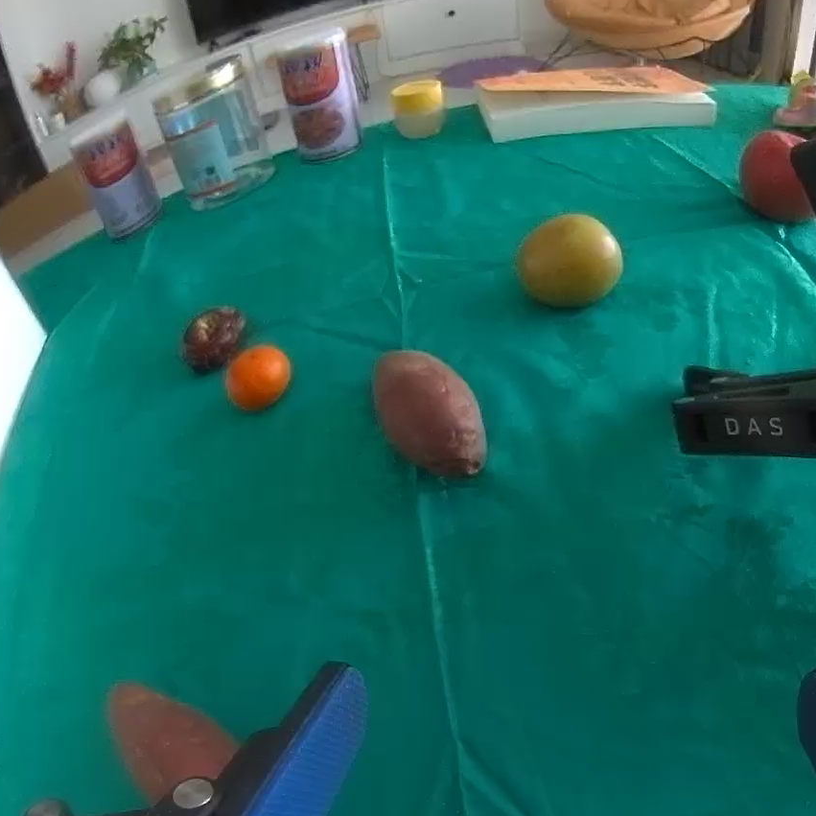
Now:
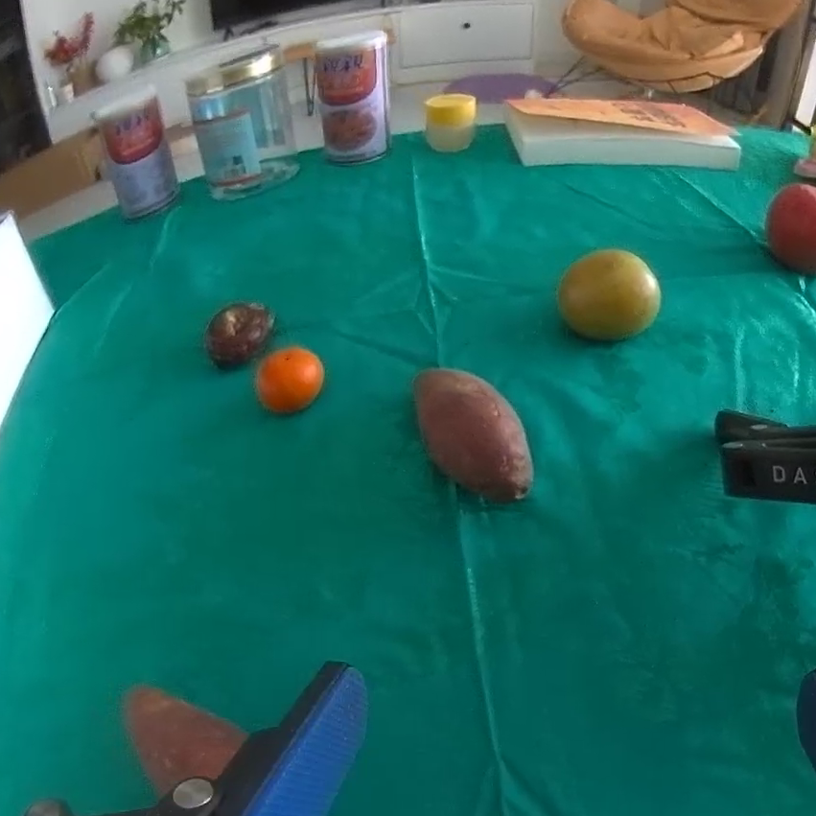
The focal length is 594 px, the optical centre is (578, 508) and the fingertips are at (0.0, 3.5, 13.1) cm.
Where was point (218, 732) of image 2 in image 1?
[188, 722]
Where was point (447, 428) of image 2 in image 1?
[397, 409]
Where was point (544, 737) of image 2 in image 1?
[502, 715]
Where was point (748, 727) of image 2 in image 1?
[722, 699]
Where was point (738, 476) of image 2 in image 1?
[690, 431]
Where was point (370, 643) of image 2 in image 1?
[337, 629]
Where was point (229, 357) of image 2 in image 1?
[204, 361]
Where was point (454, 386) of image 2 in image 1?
[403, 367]
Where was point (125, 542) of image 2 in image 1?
[115, 547]
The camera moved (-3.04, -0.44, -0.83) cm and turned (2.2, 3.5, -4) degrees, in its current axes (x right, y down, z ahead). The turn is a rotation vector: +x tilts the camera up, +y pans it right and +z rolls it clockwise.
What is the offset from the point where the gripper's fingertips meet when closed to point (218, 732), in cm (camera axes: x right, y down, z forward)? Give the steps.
In image 1: (188, 722)
Lens distortion: too large to triangulate
Depth ≈ 14.8 cm
Right of the camera ≈ -11.0 cm
Down from the camera ≈ 6.9 cm
Offset = (right, down, depth) - fingertips = (-11.0, 6.9, 14.8) - (0.0, 3.5, 13.1) = (-11.0, 3.4, 1.7) cm
If I closed now, would that point be between the fingertips? no
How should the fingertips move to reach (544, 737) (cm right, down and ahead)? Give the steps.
In image 1: (502, 715)
Lens distortion: small
With the camera's turn undone = (502, 715) rotated by (-2.2, -3.5, 4) degrees = (448, 736)
Parallax in x = 448 - 544 = -96 px
Pixels from centre = 448 - 578 = -130 px
Depth = (focal length × move right - pixels from centre × move ahead) / parallax = (594 × (-3.04) - (-130) × (-0.83)) / (-96) = (-1805.76 - 107.9) / (-96) = -1913.66 / (-96) = 19.9 cm
Right of the camera ≈ -1.2 cm
Down from the camera ≈ 8.2 cm
Offset = (right, down, depth) - fingertips = (-1.2, 8.2, 19.9) - (0.0, 3.5, 13.1) = (-1.2, 4.7, 6.8) cm
If I closed now, would that point be between the fingertips? no
